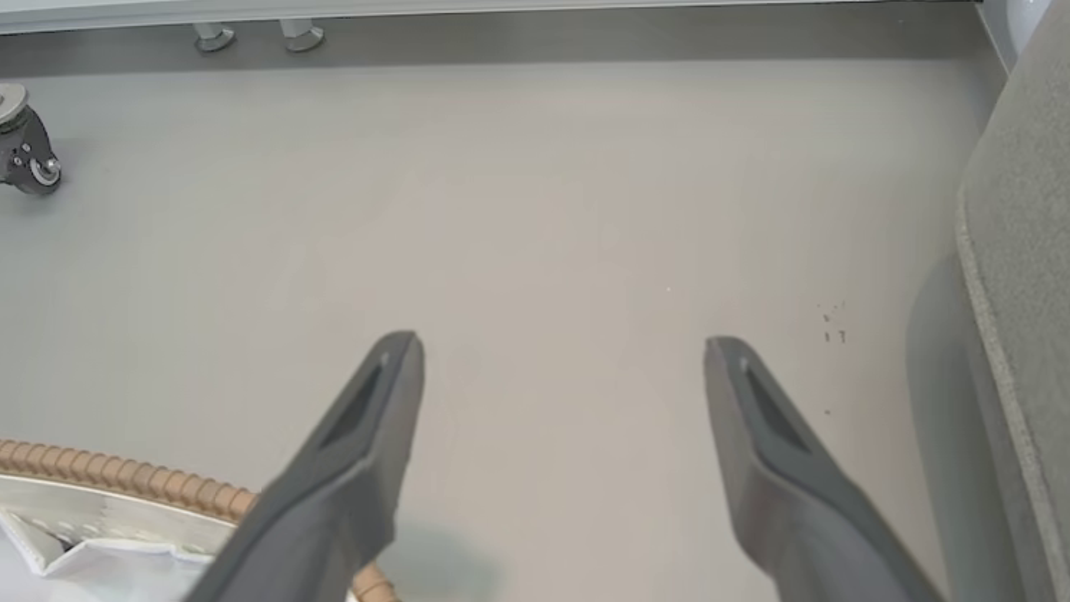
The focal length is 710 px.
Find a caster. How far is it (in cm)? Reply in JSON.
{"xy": [16, 164], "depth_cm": 52.9}
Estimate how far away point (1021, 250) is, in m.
0.248
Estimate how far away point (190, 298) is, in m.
0.484
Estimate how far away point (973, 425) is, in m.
0.365
